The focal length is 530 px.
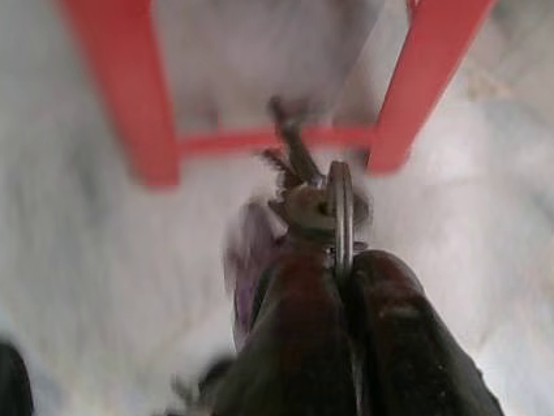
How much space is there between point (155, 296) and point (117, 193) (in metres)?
0.132

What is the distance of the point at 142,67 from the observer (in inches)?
13.97

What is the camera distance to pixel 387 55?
674 millimetres

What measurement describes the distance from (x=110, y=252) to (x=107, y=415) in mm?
189

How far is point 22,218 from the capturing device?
628mm

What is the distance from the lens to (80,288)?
61.6 centimetres

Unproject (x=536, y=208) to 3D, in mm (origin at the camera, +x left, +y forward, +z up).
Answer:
(-334, 660, 1)

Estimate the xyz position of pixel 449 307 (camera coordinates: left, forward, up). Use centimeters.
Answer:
(-21.3, 63.5, -12.3)

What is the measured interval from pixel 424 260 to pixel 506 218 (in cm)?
12.2

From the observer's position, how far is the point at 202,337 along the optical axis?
61.2 cm

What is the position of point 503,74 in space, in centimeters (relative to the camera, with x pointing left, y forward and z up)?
(-29.7, 68.3, 17.5)

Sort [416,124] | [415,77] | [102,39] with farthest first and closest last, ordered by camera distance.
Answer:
[416,124], [415,77], [102,39]

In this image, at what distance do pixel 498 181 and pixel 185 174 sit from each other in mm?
396

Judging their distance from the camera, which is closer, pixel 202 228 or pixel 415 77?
pixel 415 77

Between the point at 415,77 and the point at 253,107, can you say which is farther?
the point at 253,107

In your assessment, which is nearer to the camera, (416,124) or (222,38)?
(416,124)

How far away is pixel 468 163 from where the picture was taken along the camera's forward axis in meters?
0.662

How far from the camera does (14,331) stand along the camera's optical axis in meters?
0.607

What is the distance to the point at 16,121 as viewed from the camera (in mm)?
646

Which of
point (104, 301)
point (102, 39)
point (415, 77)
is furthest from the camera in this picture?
point (104, 301)

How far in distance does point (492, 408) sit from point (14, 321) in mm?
649

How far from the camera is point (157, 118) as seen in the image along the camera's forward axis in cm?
43.8

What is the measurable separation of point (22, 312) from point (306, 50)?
46.6 cm
